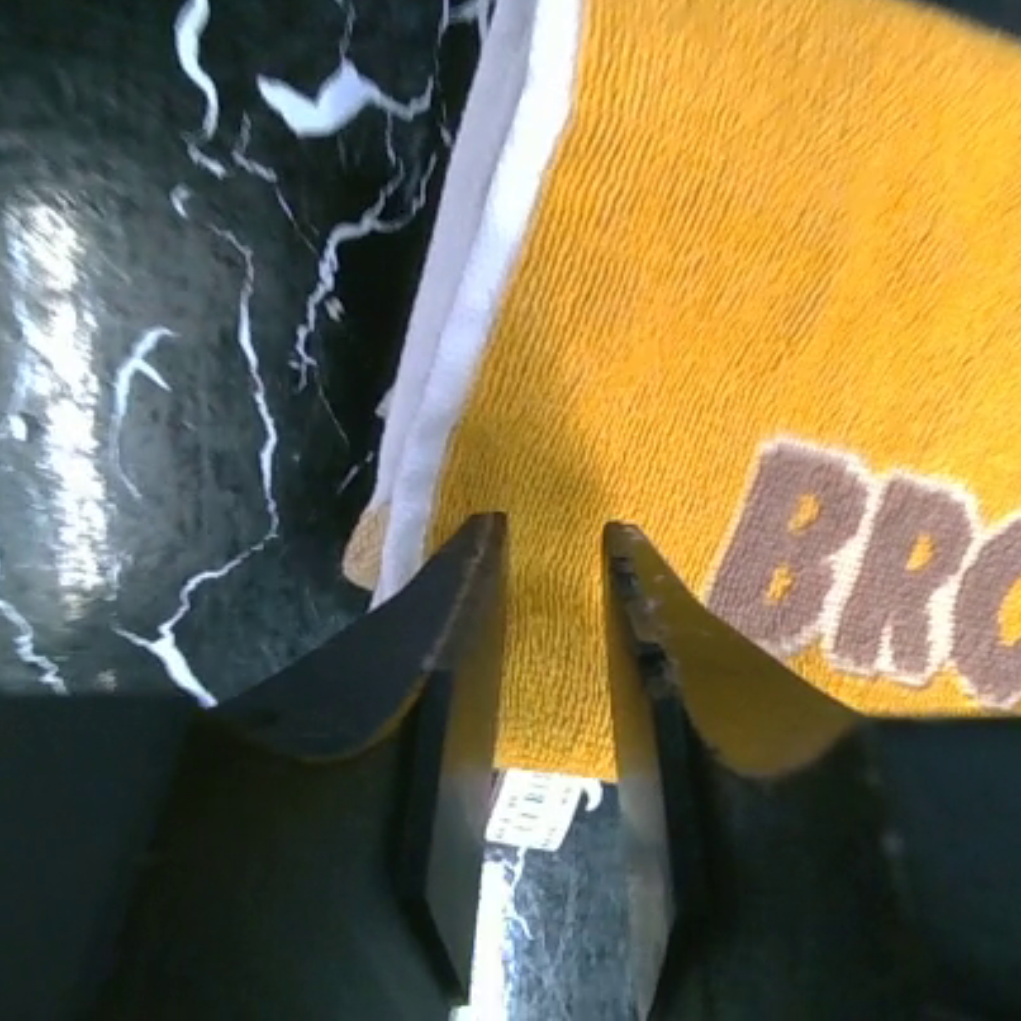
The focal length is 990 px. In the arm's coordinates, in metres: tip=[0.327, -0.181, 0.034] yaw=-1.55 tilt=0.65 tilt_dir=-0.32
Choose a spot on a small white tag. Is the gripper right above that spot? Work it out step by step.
Small white tag: pixel (538, 804)
Where the gripper would land: (549, 543)
Gap right in the image ≈ 0.004 m
Gap up in the image ≈ -0.062 m
Image right, in the arm's axes = (cos(yaw), sin(yaw)) = (cos(-1.55), sin(-1.55)) = (0.021, -1.000)
Image up, in the arm's axes = (-sin(yaw), cos(yaw)) = (1.000, 0.021)
Move = gap right · image right + gap up · image up = 0.004 · (0.021, -1.000) + (-0.062) · (1.000, 0.021) = (-0.062, -0.005) m
Goal = tip + move = (0.327, -0.181) + (-0.062, -0.005) = (0.265, -0.186) m
Length of the move = √((-0.062)² + (-0.005)²) = 0.062 m
Lined up (within 0.02 m)? 0.062 ≥ 0.02, so no
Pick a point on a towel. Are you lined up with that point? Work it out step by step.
Towel: pixel (958, 355)
Where the gripper would land: (549, 543)
Gap right in the image ≈ 0.068 m
Gap up in the image ≈ 0.028 m
Image right, in the arm's axes = (cos(yaw), sin(yaw)) = (cos(-1.55), sin(-1.55)) = (0.021, -1.000)
Image up, in the arm's axes = (-sin(yaw), cos(yaw)) = (1.000, 0.021)
Move = gap right · image right + gap up · image up = 0.068 · (0.021, -1.000) + 0.028 · (1.000, 0.021) = (0.029, -0.067) m
Goal = tip + move = (0.327, -0.181) + (0.029, -0.067) = (0.356, -0.248) m
Length of the move = √(0.029² + (-0.067)²) = 0.073 m
Lined up (within 0.02 m)? 0.073 ≥ 0.02, so no
